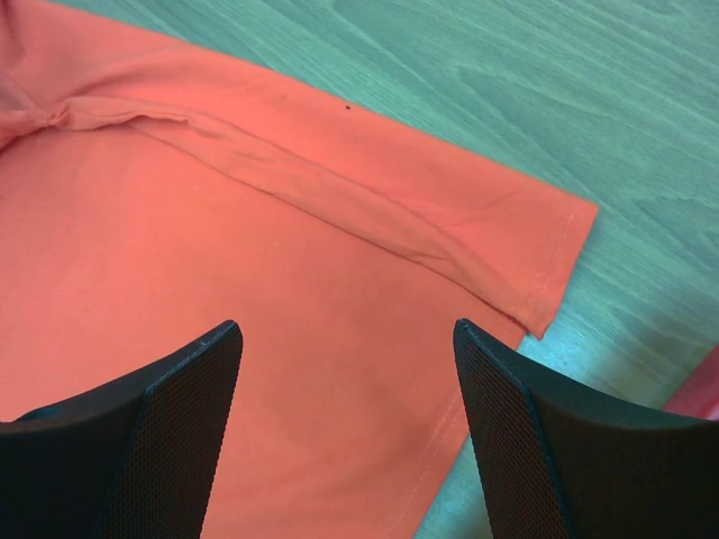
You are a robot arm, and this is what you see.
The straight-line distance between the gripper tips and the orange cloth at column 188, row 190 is 21.3 cm.
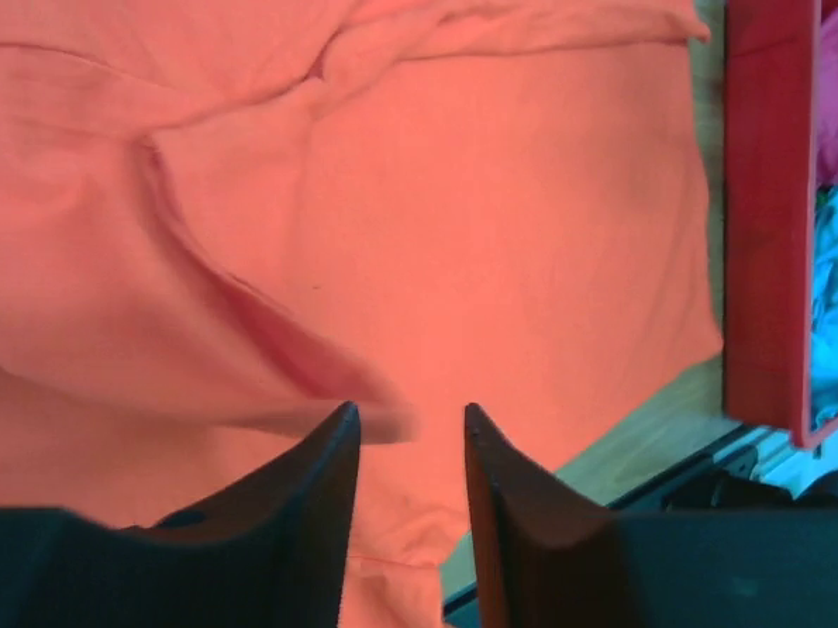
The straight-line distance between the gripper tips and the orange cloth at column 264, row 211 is 13.9 cm.
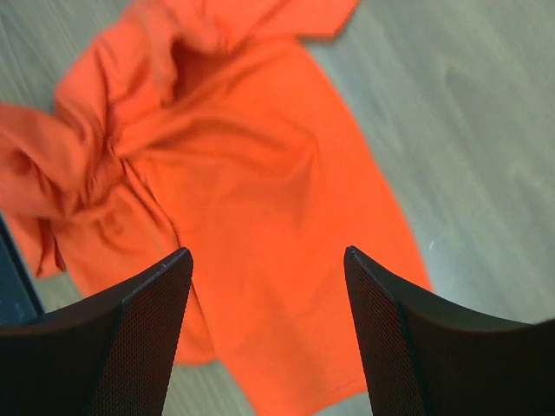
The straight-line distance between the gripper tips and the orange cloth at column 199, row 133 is 21.4 cm.
